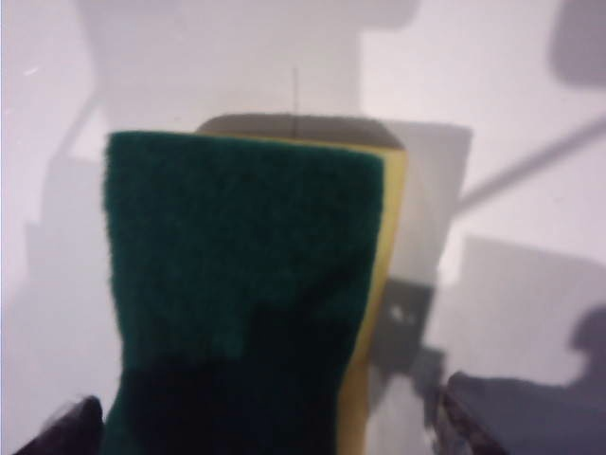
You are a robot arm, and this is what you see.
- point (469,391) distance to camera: 10 cm
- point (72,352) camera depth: 15 cm
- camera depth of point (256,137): 12 cm
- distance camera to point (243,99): 12 cm
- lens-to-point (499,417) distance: 10 cm
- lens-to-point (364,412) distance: 11 cm
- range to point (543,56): 9 cm
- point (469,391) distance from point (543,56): 8 cm
